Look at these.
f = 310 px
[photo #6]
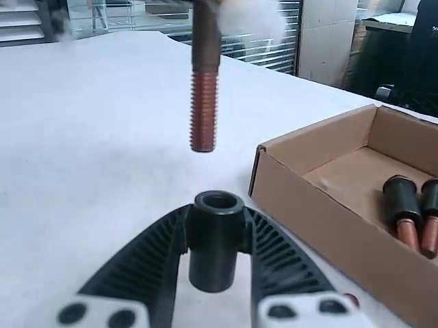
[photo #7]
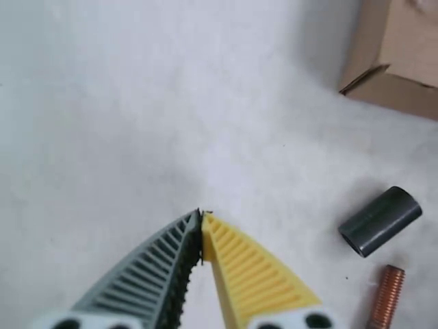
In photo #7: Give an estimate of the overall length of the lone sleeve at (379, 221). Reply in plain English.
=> I make the lone sleeve at (379, 221) about 1.4 inches.
